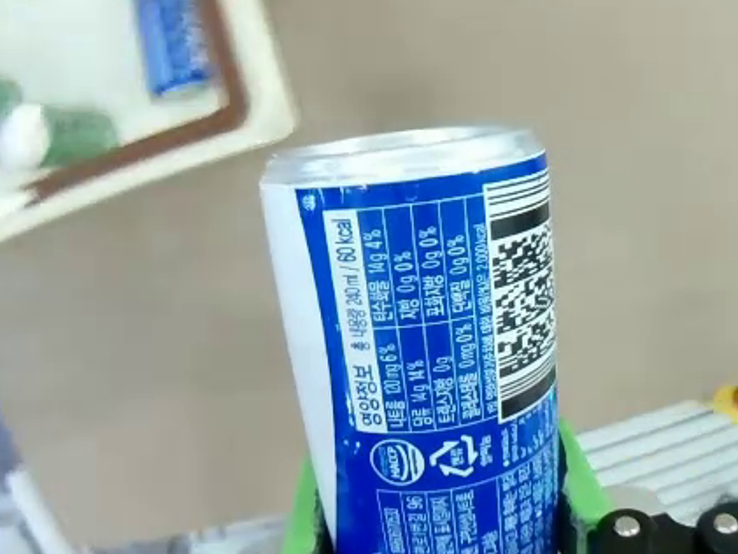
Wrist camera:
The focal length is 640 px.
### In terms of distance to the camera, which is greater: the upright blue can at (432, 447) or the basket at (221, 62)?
the basket

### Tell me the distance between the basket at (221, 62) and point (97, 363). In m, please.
0.374 m

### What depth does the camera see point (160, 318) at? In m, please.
0.562 m

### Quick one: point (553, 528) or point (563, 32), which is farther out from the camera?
point (563, 32)

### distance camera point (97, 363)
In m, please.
0.572 m

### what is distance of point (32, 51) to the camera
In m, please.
0.505 m

